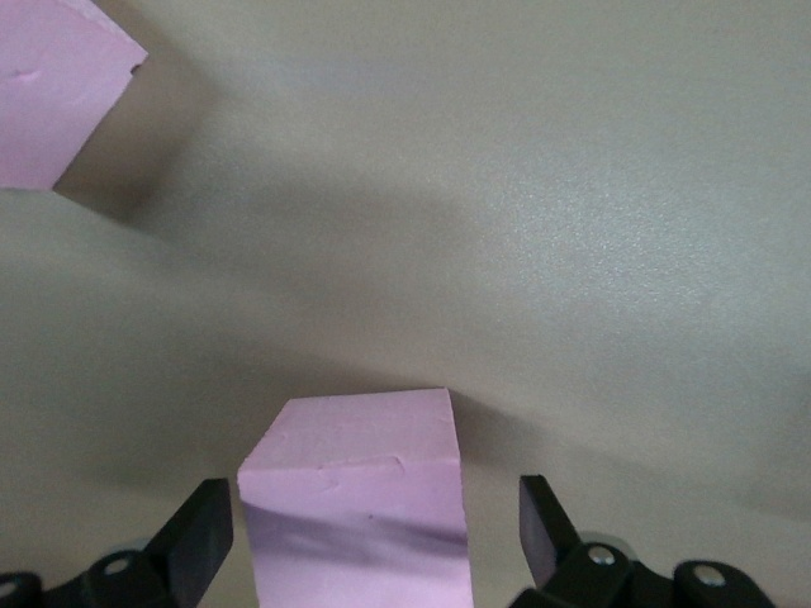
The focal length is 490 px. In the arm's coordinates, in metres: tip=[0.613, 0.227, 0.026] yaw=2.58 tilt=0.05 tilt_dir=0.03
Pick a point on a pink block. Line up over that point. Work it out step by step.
Pink block: at (350, 484)
Spot straight below the gripper: (375, 484)
Error right in the picture ≈ -0.004 m
Error up in the picture ≈ 0.015 m
Picture right, in the arm's axes = (cos(yaw), sin(yaw)) = (cos(2.58), sin(2.58)) = (-0.846, 0.533)
Picture up, in the arm's axes = (-sin(yaw), cos(yaw)) = (-0.533, -0.846)
Move = error right · picture right + error up · picture up = -0.004 · (-0.846, 0.533) + 0.015 · (-0.533, -0.846) = (-0.005, -0.015) m
Target = tip + move = (0.613, 0.227) + (-0.005, -0.015) = (0.608, 0.212) m
Distance to move = √((-0.005)² + (-0.015)²) = 0.016 m
Already lined up (within 0.02 m)? 0.016 < 0.02, so yes
